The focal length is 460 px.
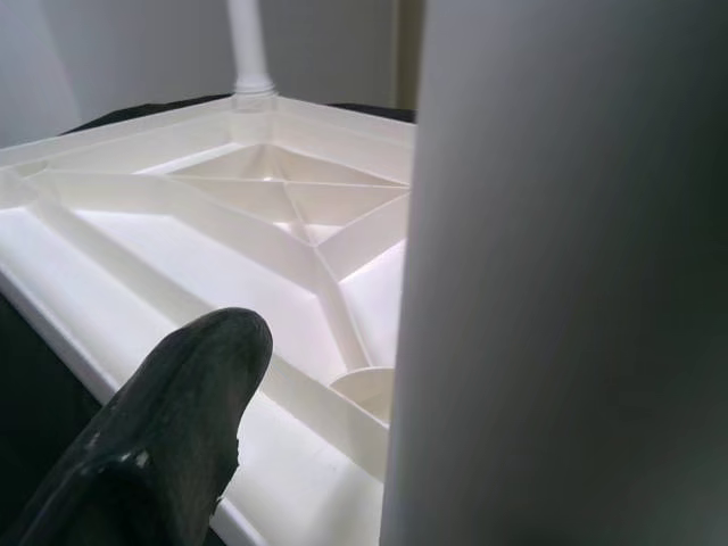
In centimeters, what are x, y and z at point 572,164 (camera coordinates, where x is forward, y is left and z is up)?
(6.0, -2.7, 1.4)

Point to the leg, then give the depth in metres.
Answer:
(557, 273), 0.065 metres

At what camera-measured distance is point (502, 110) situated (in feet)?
0.225

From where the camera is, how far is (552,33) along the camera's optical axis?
61 mm

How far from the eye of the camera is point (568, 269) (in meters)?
0.063

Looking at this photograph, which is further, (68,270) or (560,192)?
(68,270)

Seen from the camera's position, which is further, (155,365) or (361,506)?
(361,506)

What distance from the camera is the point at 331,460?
14.1 centimetres

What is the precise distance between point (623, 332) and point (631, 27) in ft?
0.123

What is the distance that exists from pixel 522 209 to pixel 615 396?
0.029 m

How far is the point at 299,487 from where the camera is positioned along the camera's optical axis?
0.133 metres

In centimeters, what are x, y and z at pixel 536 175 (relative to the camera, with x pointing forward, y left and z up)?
(6.4, -2.4, 1.3)

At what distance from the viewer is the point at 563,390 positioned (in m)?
0.070

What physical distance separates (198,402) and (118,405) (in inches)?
0.46

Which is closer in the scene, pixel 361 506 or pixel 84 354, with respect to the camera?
pixel 361 506

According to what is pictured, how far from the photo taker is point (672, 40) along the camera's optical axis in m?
0.047

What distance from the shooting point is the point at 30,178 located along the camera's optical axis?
0.282 m

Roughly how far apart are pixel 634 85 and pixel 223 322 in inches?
2.93
